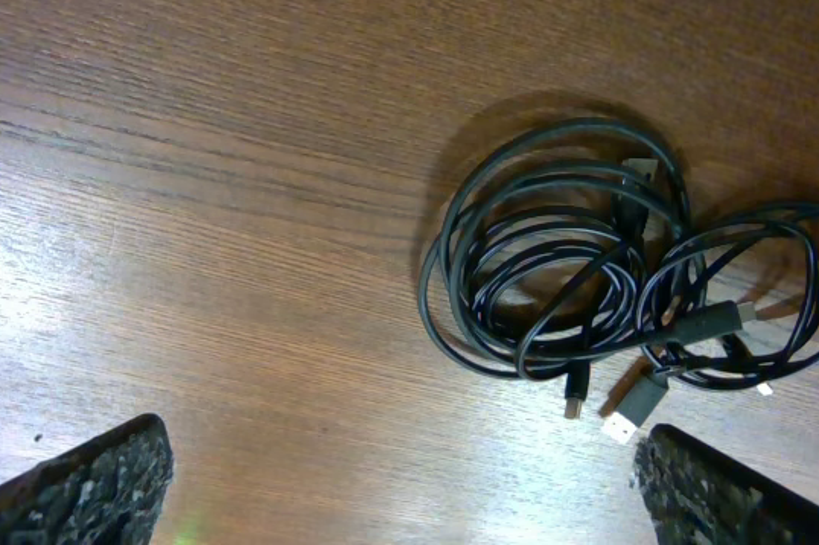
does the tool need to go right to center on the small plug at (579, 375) Yes.
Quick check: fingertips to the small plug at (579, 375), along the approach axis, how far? Around 0.10 metres.
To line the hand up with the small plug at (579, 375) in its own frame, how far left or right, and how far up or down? 0.07 metres to the right and 0.06 metres down.
